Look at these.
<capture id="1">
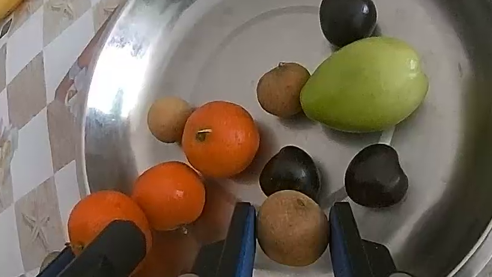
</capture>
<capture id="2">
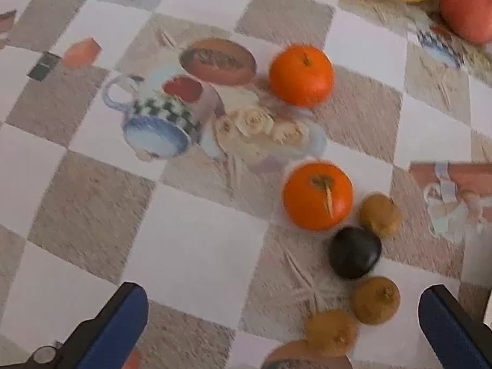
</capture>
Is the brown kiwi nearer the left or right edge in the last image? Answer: Right
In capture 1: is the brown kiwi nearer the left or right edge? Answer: Left
